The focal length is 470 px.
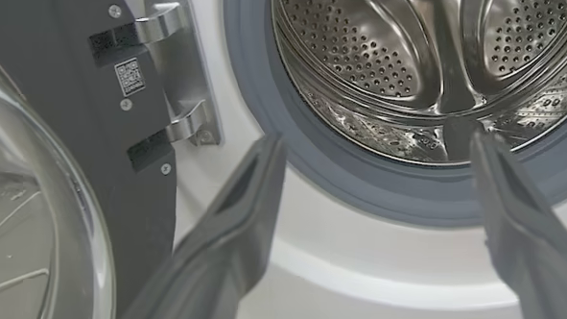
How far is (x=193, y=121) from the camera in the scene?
15.20 inches

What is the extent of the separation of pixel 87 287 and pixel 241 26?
7.87 inches

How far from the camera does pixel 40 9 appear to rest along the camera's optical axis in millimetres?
275

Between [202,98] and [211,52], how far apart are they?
0.04 m

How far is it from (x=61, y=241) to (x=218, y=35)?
0.587 ft

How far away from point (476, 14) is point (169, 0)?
500mm

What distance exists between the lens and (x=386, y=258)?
45.0 centimetres

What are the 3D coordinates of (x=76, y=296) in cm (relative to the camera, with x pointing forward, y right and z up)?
(27.0, -10.2, -6.8)

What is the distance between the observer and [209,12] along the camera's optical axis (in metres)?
0.36

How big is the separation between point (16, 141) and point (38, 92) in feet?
0.22

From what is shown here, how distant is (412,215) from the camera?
0.41 m

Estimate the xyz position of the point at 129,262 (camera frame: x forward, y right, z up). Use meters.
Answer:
(0.355, -0.101, -0.069)

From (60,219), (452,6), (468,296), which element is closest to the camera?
(60,219)

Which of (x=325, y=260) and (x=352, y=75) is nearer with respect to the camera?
(x=325, y=260)

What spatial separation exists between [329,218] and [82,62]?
0.24m

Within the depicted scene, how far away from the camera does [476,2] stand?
662 millimetres

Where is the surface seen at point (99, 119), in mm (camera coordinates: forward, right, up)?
(316, -110, 25)

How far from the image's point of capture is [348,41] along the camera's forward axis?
29.37 inches

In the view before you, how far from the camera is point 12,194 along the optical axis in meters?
0.26

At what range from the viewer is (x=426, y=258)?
0.44m

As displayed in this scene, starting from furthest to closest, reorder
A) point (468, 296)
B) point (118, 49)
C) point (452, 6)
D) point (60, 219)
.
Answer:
point (452, 6) → point (468, 296) → point (118, 49) → point (60, 219)

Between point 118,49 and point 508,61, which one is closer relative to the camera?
point 118,49

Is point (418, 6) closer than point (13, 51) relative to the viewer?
No
